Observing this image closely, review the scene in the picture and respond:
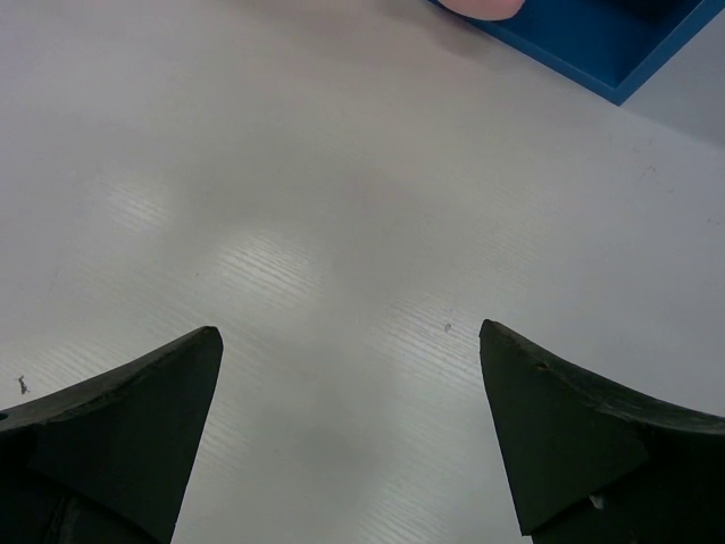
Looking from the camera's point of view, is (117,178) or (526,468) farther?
(117,178)

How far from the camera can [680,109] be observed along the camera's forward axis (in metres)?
0.340

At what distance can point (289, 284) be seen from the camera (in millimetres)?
313

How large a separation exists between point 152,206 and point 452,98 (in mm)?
237

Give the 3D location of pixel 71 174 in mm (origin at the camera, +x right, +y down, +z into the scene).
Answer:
(-214, -72, 328)

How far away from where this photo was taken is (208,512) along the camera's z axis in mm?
284

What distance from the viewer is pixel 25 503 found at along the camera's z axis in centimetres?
6.5

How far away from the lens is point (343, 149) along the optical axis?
1.092 ft

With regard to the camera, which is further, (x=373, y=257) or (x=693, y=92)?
(x=693, y=92)

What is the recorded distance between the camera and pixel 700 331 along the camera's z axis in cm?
30.8

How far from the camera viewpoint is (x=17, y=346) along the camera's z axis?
0.997 ft

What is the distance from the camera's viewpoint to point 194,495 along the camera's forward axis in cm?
28.6

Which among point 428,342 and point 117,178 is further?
point 117,178

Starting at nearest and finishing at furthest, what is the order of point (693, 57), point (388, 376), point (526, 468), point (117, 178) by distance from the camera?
point (526, 468)
point (388, 376)
point (117, 178)
point (693, 57)

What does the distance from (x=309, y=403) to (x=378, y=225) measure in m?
0.132

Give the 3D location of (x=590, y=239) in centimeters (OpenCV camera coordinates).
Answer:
(16.4, -2.4, 32.0)

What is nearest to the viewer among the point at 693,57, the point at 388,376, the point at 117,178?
the point at 388,376

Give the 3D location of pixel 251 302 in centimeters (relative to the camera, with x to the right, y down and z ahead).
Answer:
(-7.6, 2.1, 31.0)

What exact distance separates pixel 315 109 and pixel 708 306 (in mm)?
317

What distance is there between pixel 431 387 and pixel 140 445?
22.8cm

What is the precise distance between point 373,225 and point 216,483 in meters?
0.201

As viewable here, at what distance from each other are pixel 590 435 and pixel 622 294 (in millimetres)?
278

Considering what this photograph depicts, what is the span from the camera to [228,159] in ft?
1.085
